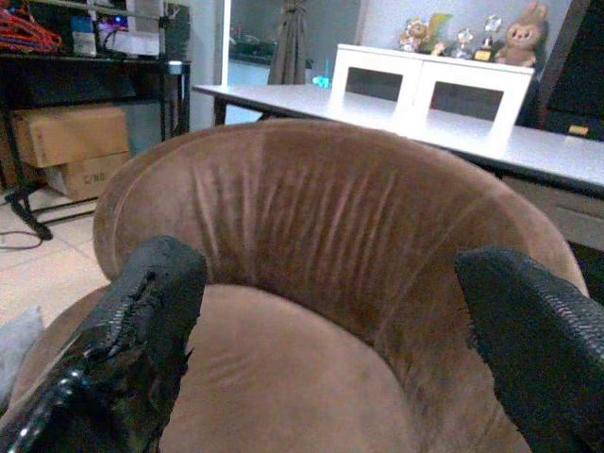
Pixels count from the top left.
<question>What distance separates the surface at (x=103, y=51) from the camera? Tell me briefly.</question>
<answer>The camera is separated from the surface at (x=103, y=51) by 181.7 cm.</answer>
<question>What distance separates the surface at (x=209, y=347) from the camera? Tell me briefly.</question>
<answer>The camera is separated from the surface at (x=209, y=347) by 62.5 cm.</answer>
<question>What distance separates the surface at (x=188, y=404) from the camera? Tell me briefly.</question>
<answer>The camera is separated from the surface at (x=188, y=404) by 52.4 cm.</answer>
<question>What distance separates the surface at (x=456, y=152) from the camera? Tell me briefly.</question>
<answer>The camera is separated from the surface at (x=456, y=152) by 78.1 cm.</answer>
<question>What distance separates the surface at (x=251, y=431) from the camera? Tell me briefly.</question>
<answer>The camera is separated from the surface at (x=251, y=431) by 50.5 cm.</answer>
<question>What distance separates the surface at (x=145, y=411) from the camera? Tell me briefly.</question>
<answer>The camera is separated from the surface at (x=145, y=411) by 6.6 cm.</answer>
